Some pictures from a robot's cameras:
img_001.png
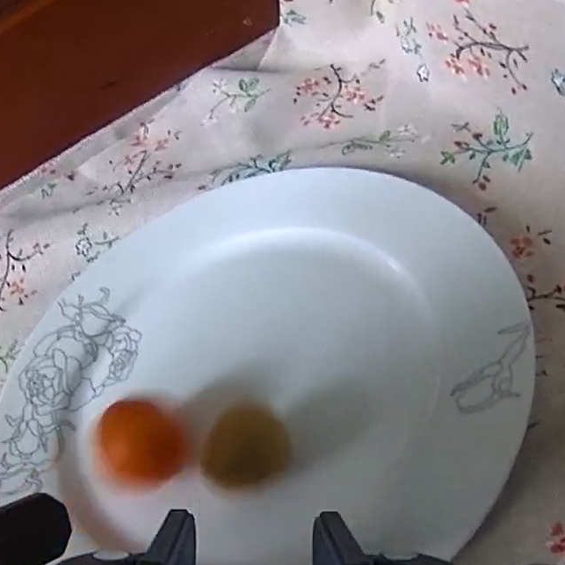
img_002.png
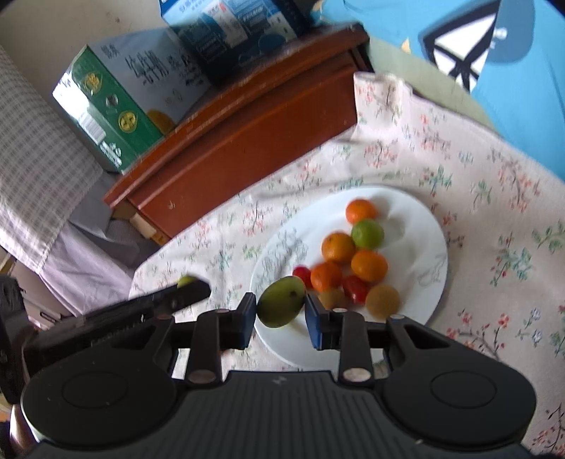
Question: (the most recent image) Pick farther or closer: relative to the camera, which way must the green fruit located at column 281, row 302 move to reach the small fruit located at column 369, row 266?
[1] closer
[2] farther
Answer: 2

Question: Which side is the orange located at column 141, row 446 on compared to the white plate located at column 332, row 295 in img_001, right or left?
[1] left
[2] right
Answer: 1

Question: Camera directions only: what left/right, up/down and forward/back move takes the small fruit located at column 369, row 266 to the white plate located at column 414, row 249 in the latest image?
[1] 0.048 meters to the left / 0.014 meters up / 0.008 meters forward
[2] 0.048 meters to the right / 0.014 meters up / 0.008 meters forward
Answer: 2

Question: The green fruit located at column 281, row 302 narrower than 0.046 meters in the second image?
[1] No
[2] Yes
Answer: 2

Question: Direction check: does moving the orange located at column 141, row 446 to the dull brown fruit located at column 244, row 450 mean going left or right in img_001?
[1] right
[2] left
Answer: 1

